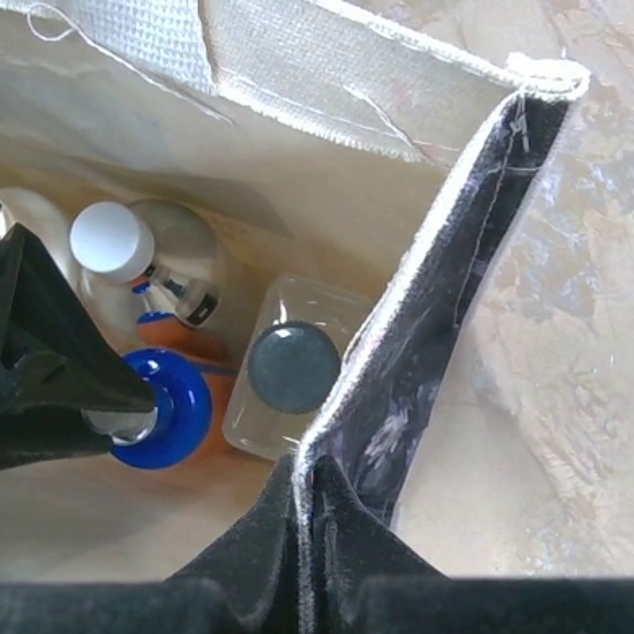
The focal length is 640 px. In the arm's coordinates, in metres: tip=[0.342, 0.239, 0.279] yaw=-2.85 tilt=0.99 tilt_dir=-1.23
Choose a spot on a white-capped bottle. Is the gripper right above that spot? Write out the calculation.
White-capped bottle: at (115, 242)
Spot straight below the gripper: (348, 458)
Gap right in the image ≈ -0.088 m
Gap up in the image ≈ 0.090 m
Image right, in the arm's axes = (cos(yaw), sin(yaw)) = (cos(-2.85), sin(-2.85)) = (-0.958, -0.287)
Image up, in the arm's axes = (-sin(yaw), cos(yaw)) = (0.287, -0.958)
Move = gap right * image right + gap up * image up = -0.088 * (-0.958, -0.287) + 0.090 * (0.287, -0.958) = (0.110, -0.061) m
New position = tip + move = (0.342, 0.239) + (0.110, -0.061) = (0.452, 0.178) m
Distance to move = sqrt(0.110^2 + (-0.061)^2) = 0.126 m
Lined up (within 0.02 m)? 0.126 >= 0.02, so no
